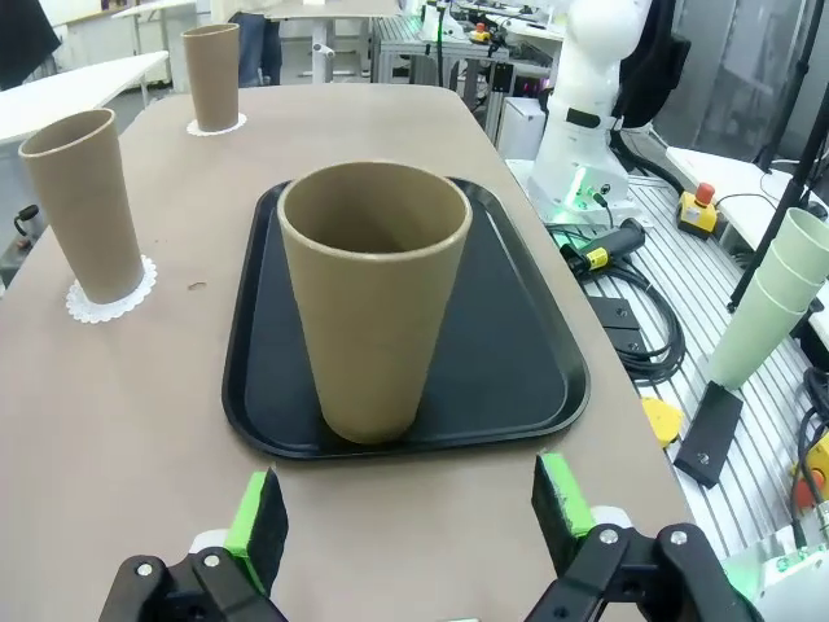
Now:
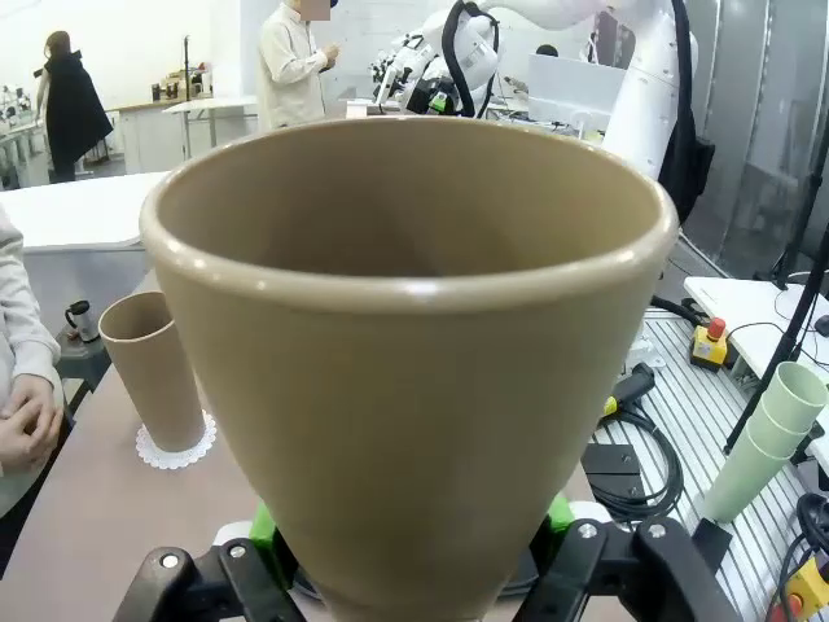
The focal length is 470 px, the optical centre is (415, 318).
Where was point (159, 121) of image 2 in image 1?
[108, 28]
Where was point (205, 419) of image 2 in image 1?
[144, 263]
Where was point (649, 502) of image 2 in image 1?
[652, 359]
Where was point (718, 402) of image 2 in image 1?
[710, 268]
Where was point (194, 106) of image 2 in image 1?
[145, 9]
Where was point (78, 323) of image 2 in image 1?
[27, 229]
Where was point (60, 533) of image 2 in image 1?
out of view
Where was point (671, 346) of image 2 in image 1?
[657, 211]
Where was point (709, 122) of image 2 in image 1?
[683, 21]
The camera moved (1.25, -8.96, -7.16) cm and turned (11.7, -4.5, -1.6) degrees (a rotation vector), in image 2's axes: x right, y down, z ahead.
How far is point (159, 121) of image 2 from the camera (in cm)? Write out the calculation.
Match in image 1: (108, 28)
Lens distortion: too large to triangulate
Depth by eye ~ 313.4 cm
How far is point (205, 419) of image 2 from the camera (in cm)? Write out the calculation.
Match in image 1: (144, 263)
Lens distortion: too large to triangulate
Depth by eye ~ 49.4 cm
